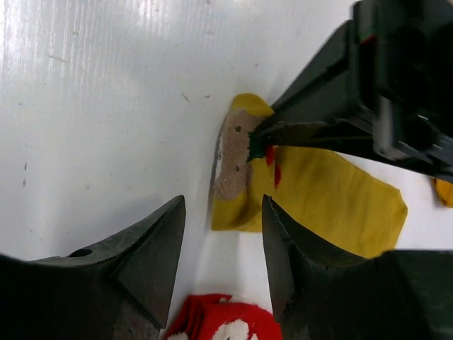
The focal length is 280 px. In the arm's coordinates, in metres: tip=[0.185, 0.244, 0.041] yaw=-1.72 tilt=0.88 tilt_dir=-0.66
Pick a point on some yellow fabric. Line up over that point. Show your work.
Yellow fabric: pixel (354, 210)
Where the gripper would land: (211, 197)
Error right in the picture ≈ 0.149 m
Error up in the picture ≈ -0.034 m
Picture right, in the arm's axes = (cos(yaw), sin(yaw)) = (cos(-1.72), sin(-1.72)) = (-0.149, -0.989)
Picture up, in the arm's axes = (-sin(yaw), cos(yaw)) = (0.989, -0.149)
Move = error right × picture right + error up × picture up = 0.149 × (-0.149, -0.989) + (-0.034) × (0.989, -0.149) = (-0.056, -0.142) m
Target = tip + move = (0.185, 0.244) + (-0.056, -0.142) = (0.129, 0.102) m
Length of the move = √((-0.056)² + (-0.142)²) = 0.153 m
Lined up before moving (within 0.02 m)? 0.153 ≥ 0.02, so no
